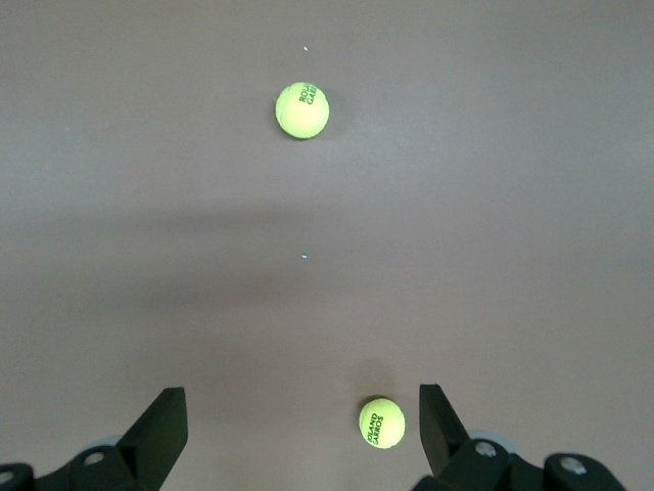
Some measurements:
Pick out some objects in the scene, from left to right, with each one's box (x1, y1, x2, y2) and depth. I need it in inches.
- yellow tennis ball: [276, 82, 329, 139], 19.2 in
- yellow tennis ball: [360, 398, 406, 449], 22.3 in

